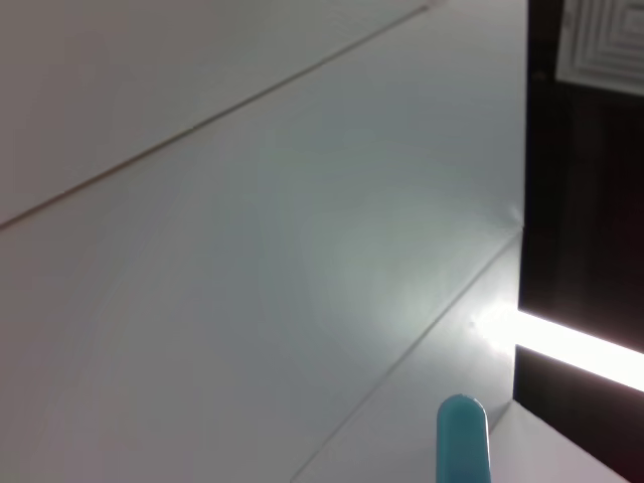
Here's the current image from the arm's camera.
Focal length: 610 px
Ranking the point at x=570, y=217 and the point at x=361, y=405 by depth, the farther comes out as the point at x=570, y=217.
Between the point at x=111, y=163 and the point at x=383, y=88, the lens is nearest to the point at x=111, y=163.
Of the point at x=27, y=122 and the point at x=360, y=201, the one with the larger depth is the point at x=360, y=201.
